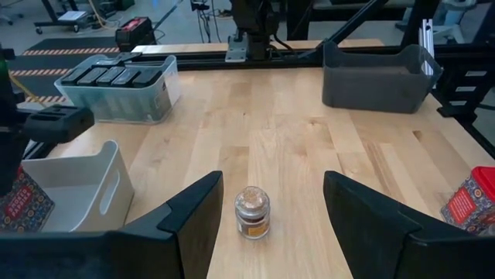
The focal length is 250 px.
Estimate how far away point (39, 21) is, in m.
3.834
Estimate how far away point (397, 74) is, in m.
0.423
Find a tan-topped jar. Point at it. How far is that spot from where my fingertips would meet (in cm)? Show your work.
Where the fingertips would meet: at (272, 185), depth: about 11.0 cm
Tan-topped jar: at (253, 213), depth: about 26.6 cm
Forward = object depth - fingertip depth = 26.6 - 11.0 = 15.6 cm
Right of the fingertips: about -0.6 cm
Down from the fingertips: about 5.7 cm
Straight-line distance = sqrt(forward^2 + right^2 + down^2) = sqrt(15.6^2 + (-0.6)^2 + 5.7^2) = 16.6 cm
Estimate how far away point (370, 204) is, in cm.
7.3
